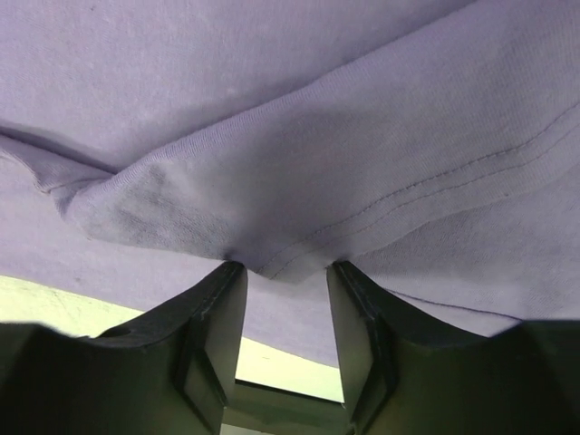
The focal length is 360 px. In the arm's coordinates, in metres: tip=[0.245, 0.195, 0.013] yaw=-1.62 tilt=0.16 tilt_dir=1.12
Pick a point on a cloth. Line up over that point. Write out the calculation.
Cloth: pixel (285, 138)
Spot straight below the gripper: (281, 261)
Offset right in the image ≈ 0.002 m
Offset up in the image ≈ 0.061 m
Image right, in the arm's axes = (cos(yaw), sin(yaw)) = (cos(-1.62), sin(-1.62)) = (-0.049, -0.999)
Image up, in the arm's axes = (-sin(yaw), cos(yaw)) = (0.999, -0.049)
Move = offset right * image right + offset up * image up = 0.002 * (-0.049, -0.999) + 0.061 * (0.999, -0.049) = (0.061, -0.005) m
Target = tip + move = (0.245, 0.195) + (0.061, -0.005) = (0.306, 0.190) m
Distance to move = sqrt(0.061^2 + (-0.005)^2) = 0.061 m
Lined up already (within 0.02 m)? 0.061 >= 0.02, so no
